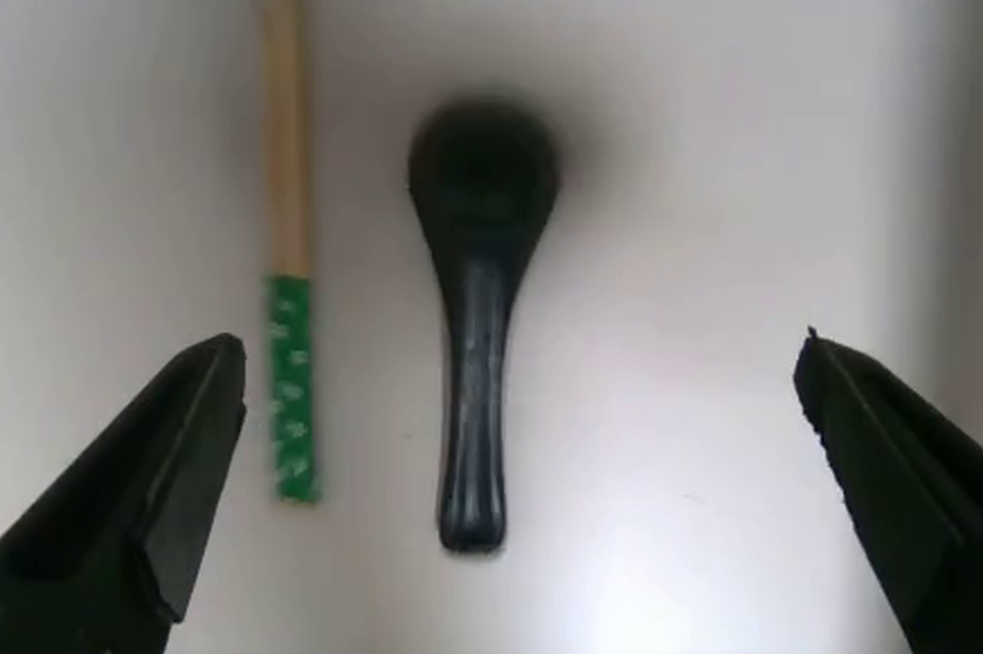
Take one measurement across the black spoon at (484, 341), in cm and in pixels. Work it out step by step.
Physical size ≈ 14.7 cm
Edge pixels: (484, 97), (484, 553)
Apparent size = 553 - 97 = 456 px
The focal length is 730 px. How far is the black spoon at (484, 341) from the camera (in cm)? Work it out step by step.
Depth = focal length · physical size / apparent size = 730 · 14.7 / 456 = 23.5 cm
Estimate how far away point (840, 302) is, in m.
0.24
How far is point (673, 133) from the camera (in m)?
0.23
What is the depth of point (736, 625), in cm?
26.7
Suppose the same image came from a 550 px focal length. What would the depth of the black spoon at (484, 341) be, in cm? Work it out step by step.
Depth = focal length · physical size / apparent size = 550 · 14.7 / 456 = 17.7 cm
